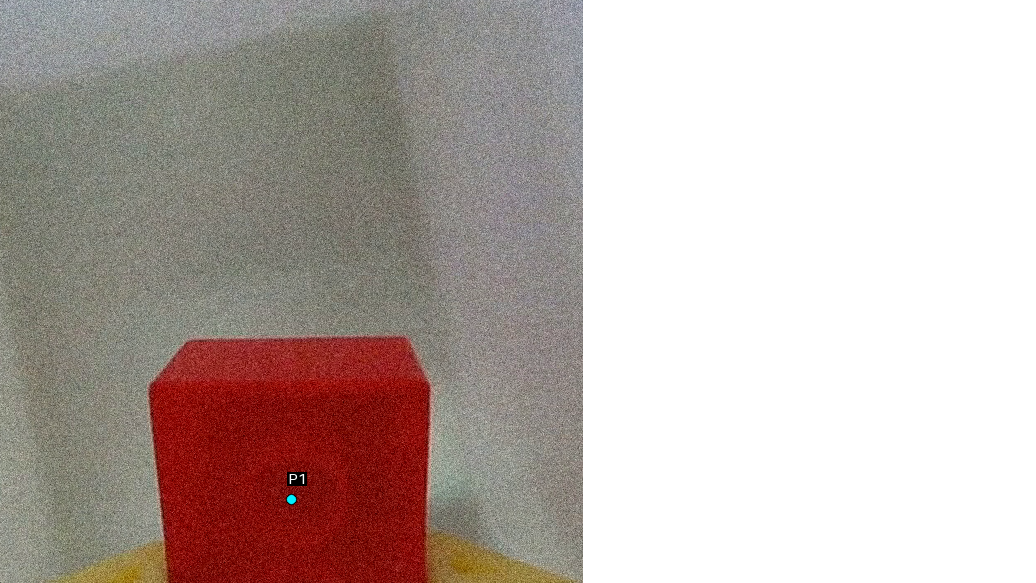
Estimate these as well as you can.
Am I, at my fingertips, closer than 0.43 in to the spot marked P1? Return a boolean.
false
